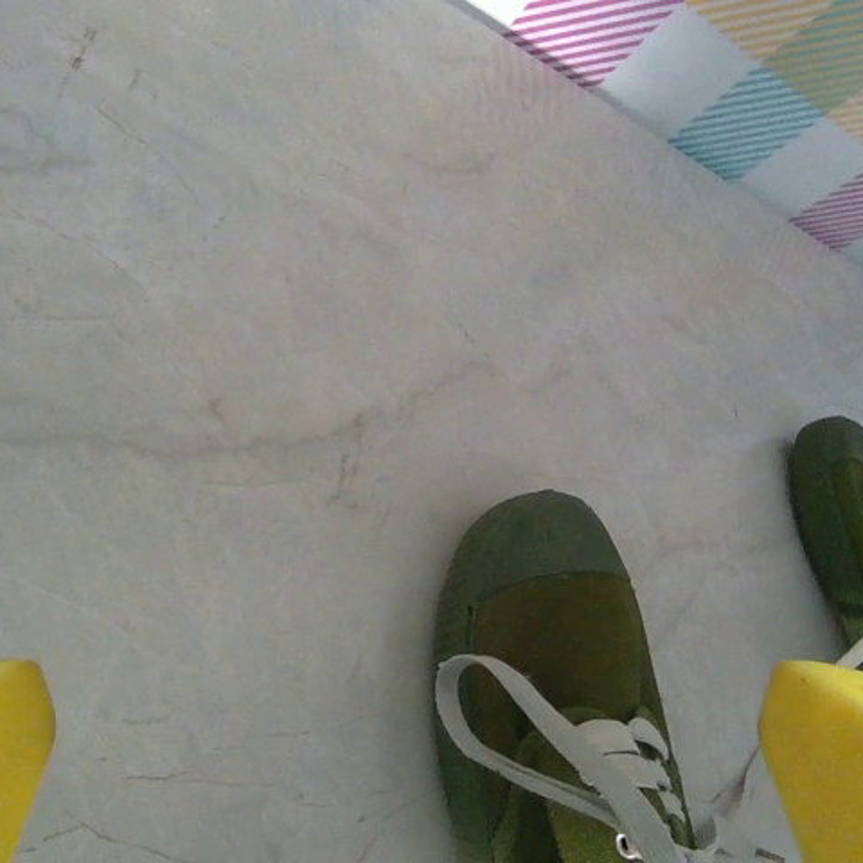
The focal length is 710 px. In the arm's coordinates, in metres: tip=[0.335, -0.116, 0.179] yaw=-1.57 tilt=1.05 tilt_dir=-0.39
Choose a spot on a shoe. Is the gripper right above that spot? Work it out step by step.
Shoe: at (558, 765)
Going straight down, the gripper lands at: (112, 755)
Offset right in the picture ~ 0.126 m
Offset up in the picture ~ -0.002 m
Picture right, in the arm's axes = (cos(yaw), sin(yaw)) = (cos(-1.57), sin(-1.57)) = (0.001, -1.000)
Picture up, in the arm's axes = (-sin(yaw), cos(yaw)) = (1.000, 0.001)
Move = offset right * picture right + offset up * picture up = 0.126 * (0.001, -1.000) + (-0.002) * (1.000, 0.001) = (-0.002, -0.126) m
Goal = tip + move = (0.335, -0.116) + (-0.002, -0.126) = (0.333, -0.242) m
Distance to move = sqrt((-0.002)**2 + (-0.126)**2) = 0.126 m
Lined up (within 0.02 m)? 0.126 >= 0.02, so no
